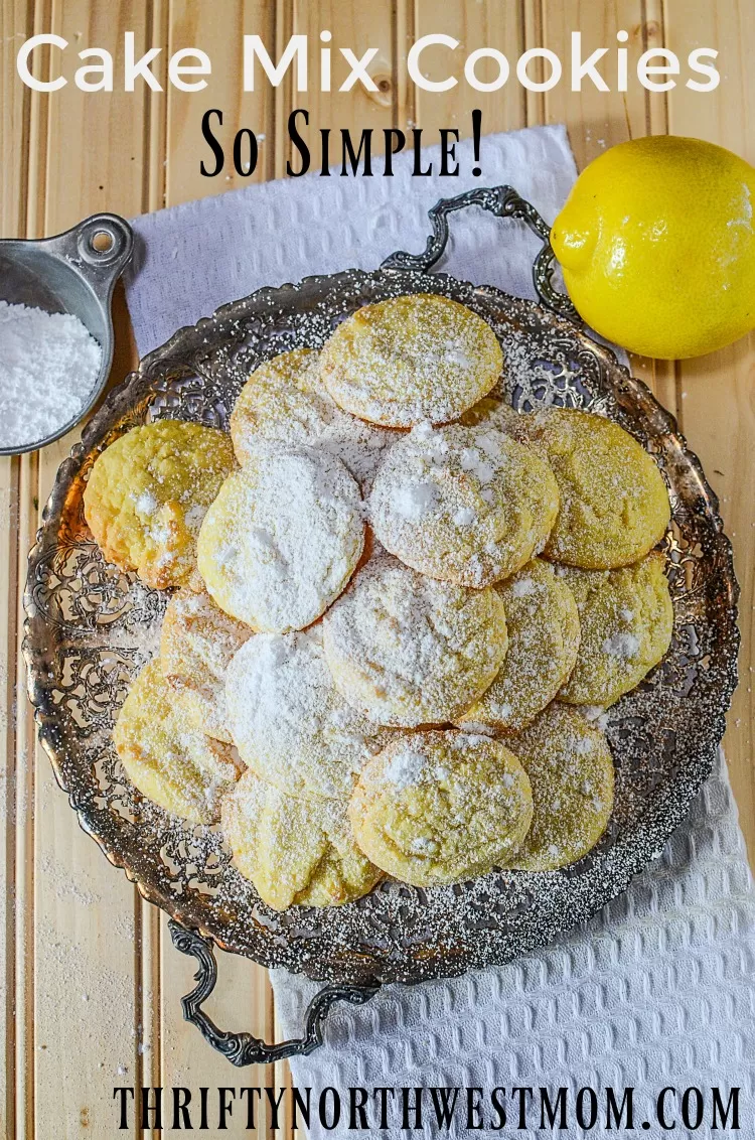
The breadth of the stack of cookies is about 8.0 in.
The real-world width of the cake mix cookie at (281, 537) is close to 2.4 in.
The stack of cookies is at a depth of 20.2 in.
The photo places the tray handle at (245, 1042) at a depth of 22.4 in.
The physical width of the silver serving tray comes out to 10.0 in.
